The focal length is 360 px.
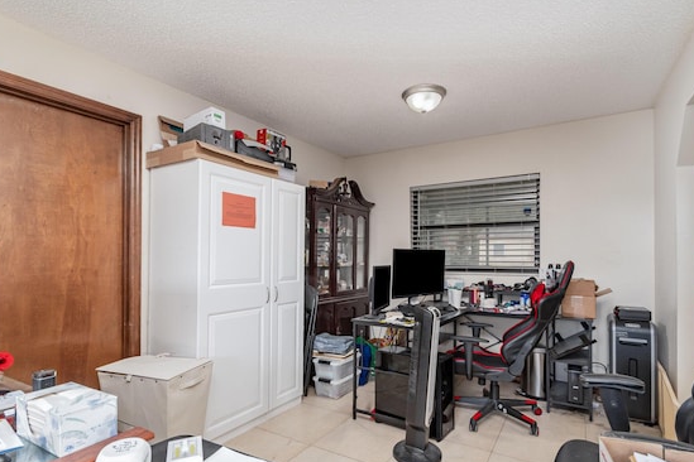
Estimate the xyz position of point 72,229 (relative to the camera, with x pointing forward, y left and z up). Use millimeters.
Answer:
(2420, 1732, 8)

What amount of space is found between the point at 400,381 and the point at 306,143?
2.81 meters

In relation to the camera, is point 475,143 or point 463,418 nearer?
point 463,418

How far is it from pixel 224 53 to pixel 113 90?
0.82m

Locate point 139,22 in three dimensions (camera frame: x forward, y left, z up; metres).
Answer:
(2.14, 1.15, 1.16)

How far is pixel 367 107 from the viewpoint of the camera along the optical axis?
3236mm

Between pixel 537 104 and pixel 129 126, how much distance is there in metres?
3.20

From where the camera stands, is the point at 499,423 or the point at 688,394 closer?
the point at 688,394

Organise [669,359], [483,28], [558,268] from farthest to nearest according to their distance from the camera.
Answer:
[558,268] > [669,359] > [483,28]

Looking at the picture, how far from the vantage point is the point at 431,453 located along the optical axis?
226 centimetres

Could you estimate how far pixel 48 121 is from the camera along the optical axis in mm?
2346

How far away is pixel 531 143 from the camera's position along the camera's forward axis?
3631 millimetres

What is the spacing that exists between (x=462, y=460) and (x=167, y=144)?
2.99m

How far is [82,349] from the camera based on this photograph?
2.45m

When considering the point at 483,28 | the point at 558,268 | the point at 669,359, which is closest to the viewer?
the point at 483,28

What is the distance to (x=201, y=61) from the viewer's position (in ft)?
8.32

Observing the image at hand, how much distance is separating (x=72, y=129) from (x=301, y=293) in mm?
1974

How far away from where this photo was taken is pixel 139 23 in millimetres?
2148

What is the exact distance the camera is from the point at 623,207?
316 centimetres

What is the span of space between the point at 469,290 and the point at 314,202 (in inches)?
72.3

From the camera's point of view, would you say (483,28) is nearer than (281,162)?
Yes

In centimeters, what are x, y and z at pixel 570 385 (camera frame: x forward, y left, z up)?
(283, -183, -126)

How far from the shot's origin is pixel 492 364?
2.71 metres
